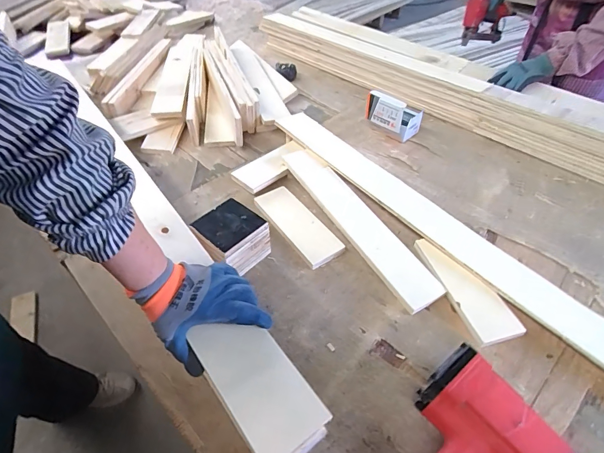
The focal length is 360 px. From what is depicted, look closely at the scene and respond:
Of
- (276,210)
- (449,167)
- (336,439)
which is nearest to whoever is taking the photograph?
(336,439)

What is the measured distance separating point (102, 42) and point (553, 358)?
1595 millimetres

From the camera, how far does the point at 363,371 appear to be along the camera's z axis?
1.584 ft

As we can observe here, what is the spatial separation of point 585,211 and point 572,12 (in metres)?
0.61

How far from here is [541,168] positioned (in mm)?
786

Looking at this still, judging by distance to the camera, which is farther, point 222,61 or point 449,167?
point 222,61

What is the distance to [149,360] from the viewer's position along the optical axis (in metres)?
0.50

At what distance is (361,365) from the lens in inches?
19.22

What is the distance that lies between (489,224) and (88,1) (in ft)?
5.36

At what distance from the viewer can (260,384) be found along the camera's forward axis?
0.39 metres

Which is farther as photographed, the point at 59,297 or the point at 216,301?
the point at 59,297

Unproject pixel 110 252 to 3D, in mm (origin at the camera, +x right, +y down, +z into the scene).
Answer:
(-201, 27, 381)

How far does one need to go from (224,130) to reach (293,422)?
0.76 metres

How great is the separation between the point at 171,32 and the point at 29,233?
95.8cm

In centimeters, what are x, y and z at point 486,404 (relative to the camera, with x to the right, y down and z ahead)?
(19.7, 18.9, 38.5)

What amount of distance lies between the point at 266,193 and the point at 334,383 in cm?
38.7

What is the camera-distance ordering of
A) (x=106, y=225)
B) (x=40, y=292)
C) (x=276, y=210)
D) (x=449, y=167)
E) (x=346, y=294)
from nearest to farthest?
(x=106, y=225)
(x=346, y=294)
(x=276, y=210)
(x=449, y=167)
(x=40, y=292)

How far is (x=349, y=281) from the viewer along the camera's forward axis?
1.924 feet

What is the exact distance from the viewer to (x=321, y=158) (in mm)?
752

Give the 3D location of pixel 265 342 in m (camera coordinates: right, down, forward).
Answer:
(-0.043, 0.136, 0.424)

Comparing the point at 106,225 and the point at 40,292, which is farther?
the point at 40,292

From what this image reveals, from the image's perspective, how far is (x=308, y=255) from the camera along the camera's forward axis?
60.3cm

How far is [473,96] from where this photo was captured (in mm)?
849
